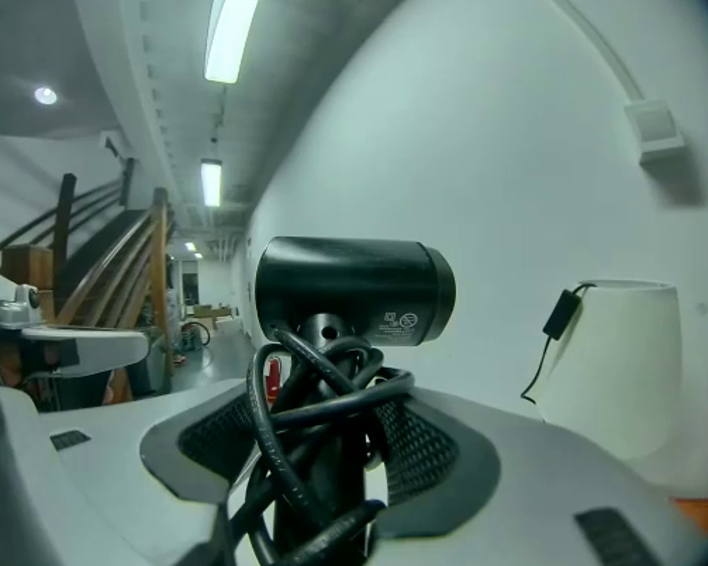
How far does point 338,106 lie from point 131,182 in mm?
4404

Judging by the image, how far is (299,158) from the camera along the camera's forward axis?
48.57 inches

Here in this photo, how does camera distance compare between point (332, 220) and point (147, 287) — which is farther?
point (147, 287)

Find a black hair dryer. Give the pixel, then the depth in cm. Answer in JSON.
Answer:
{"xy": [354, 287], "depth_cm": 11.1}

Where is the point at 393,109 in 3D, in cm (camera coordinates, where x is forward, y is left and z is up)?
(57.4, -14.7, 56.1)

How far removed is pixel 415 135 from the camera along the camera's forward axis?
0.529 m

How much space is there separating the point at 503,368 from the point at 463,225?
0.316 metres

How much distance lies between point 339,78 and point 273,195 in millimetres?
1204

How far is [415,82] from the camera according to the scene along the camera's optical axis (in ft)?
1.590

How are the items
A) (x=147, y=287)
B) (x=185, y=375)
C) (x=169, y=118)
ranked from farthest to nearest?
(x=185, y=375) → (x=147, y=287) → (x=169, y=118)

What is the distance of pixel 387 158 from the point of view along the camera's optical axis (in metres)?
0.627

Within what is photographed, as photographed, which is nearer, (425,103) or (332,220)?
(425,103)

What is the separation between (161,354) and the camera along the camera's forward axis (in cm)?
146.3

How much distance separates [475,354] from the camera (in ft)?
1.466

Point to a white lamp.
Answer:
[615,366]

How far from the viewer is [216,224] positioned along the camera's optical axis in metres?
3.204

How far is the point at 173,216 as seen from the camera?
2.456m

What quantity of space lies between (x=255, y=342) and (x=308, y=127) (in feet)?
9.368

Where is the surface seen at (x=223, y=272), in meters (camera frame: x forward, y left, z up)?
(4.286, 2.982, 0.220)
